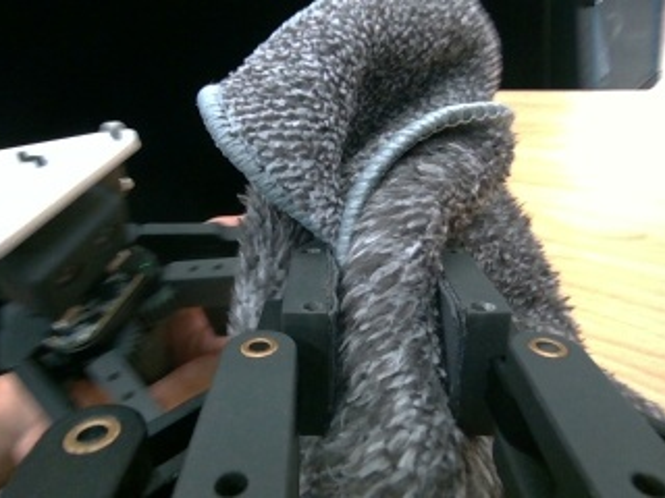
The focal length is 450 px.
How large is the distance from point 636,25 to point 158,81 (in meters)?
1.578

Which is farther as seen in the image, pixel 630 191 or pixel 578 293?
pixel 630 191

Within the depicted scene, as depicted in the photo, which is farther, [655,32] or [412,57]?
[655,32]

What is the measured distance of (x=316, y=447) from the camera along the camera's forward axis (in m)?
0.076

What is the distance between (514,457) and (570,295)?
259 millimetres

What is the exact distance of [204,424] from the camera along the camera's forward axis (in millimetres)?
55

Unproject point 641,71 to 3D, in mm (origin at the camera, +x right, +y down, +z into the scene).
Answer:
(1090, -628, 1564)

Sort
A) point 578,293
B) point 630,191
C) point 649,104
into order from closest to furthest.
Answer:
point 578,293 → point 630,191 → point 649,104

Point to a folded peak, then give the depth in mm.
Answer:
(368, 125), 109 mm

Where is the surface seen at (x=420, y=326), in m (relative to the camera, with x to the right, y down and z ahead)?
(0.016, 0.014, 0.081)

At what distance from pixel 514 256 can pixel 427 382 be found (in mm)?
61

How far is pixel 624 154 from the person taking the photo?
395 millimetres

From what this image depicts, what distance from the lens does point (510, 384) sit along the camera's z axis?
0.225ft

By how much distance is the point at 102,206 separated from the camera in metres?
0.157

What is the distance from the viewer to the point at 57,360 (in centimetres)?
16.0

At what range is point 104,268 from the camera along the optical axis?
169 millimetres

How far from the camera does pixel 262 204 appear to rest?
9.7 cm

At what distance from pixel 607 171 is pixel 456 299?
1.256ft
